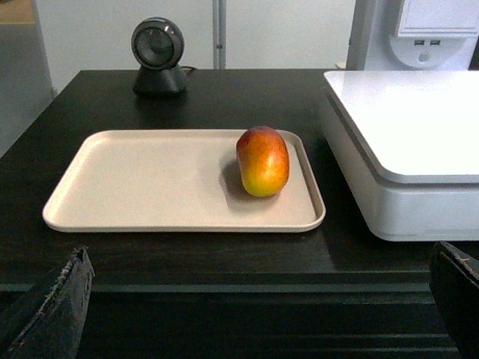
[request] Advance the TCP 20 inches along its approach direction: would it remain short of the mango?
[reply] No.
[request] For alignment with the mango, is a rightward move of the end effector required?
[reply] Yes.
